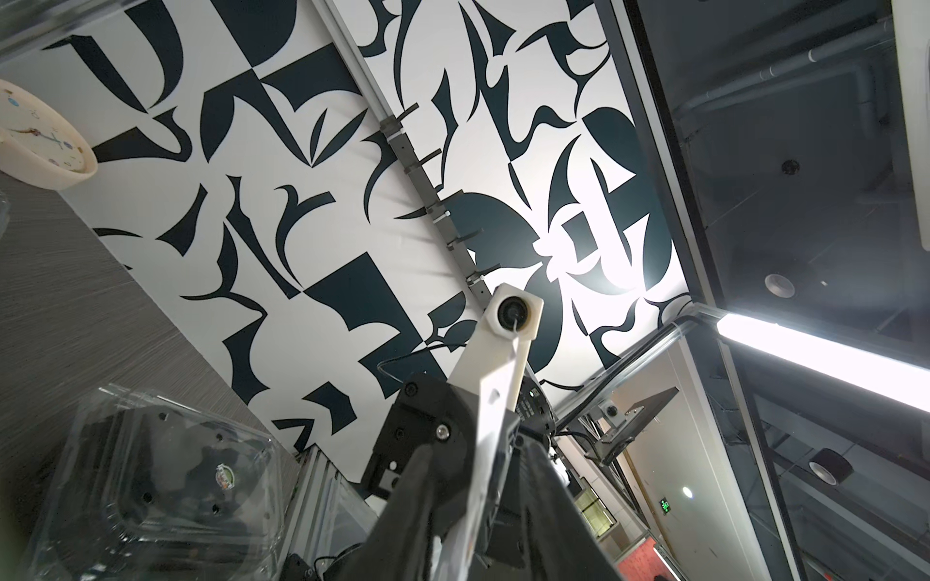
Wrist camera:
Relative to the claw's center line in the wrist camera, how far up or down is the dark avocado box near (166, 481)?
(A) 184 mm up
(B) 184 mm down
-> (B)
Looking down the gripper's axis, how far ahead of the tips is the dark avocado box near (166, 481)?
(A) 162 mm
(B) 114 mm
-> (B)
